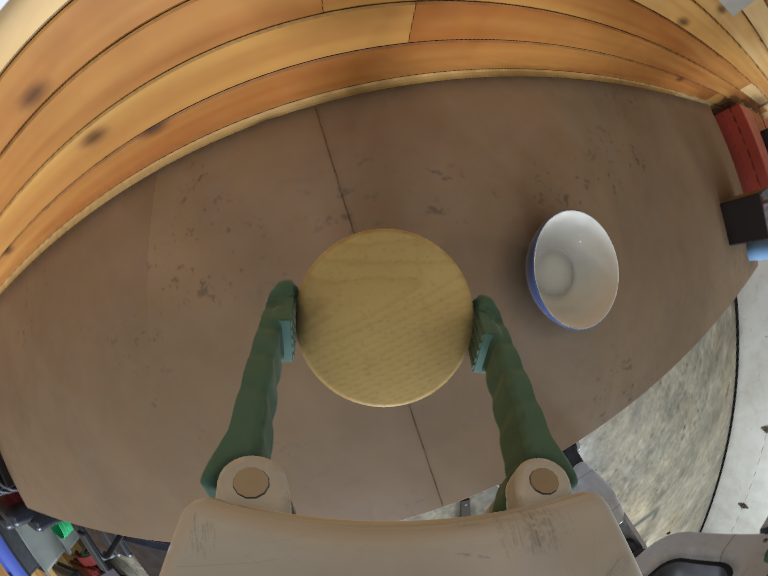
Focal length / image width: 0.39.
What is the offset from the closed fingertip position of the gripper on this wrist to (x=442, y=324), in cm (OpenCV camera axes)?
(3.2, 0.5, -1.4)

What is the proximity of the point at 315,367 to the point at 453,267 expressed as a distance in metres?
0.093

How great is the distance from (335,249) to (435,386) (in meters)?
0.093

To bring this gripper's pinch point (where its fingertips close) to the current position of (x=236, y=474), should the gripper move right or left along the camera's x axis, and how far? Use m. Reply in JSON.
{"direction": "left", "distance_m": 0.036}

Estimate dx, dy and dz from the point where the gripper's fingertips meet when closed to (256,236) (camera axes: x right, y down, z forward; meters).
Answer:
(-0.162, -0.080, 0.177)

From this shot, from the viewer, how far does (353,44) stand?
0.269m

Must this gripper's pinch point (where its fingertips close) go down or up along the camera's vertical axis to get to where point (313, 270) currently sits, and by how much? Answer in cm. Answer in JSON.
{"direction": "up", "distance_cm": 2.4}

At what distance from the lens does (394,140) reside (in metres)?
0.371

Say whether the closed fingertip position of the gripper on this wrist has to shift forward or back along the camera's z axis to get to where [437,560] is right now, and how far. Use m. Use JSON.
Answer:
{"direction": "back", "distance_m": 0.139}

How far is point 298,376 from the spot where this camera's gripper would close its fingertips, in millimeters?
226

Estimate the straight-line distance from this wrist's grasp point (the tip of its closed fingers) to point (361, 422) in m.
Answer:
0.239

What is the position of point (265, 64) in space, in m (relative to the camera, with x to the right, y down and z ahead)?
(-0.133, -0.251, 0.255)

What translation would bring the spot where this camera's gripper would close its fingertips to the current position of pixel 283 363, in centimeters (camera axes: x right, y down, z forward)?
(-12.5, 7.8, 17.5)

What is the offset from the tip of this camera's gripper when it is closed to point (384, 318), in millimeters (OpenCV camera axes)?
(0, 1, -16)

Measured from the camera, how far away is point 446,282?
0.535ft

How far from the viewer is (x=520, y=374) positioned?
0.113 m

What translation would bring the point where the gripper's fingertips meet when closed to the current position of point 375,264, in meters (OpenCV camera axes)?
(-0.005, -0.028, -0.015)

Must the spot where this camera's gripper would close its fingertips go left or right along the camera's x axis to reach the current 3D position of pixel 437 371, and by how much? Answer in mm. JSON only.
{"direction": "right", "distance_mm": 29}

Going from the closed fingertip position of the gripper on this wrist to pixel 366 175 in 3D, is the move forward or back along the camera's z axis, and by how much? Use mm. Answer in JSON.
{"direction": "forward", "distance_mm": 190}

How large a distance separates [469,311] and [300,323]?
9.3 centimetres
